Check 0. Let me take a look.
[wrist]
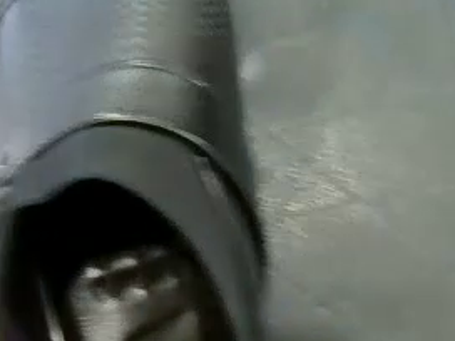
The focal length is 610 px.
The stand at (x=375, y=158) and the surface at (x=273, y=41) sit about 0.06 m from each other.
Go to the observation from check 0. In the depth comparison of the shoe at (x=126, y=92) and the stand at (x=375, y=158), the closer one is the shoe.
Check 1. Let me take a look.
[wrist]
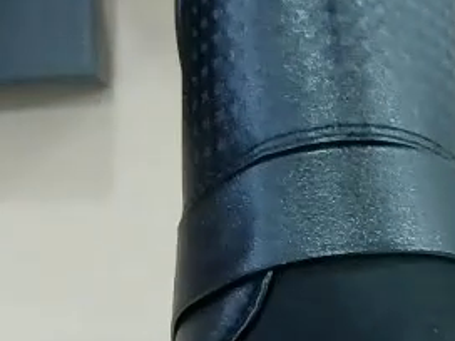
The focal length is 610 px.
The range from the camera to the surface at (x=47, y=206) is 0.41 m.
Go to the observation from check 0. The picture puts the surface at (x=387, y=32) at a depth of 0.23 m.
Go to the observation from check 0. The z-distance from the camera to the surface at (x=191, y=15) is 0.17 m.
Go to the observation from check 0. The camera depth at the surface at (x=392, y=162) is 0.22 m.
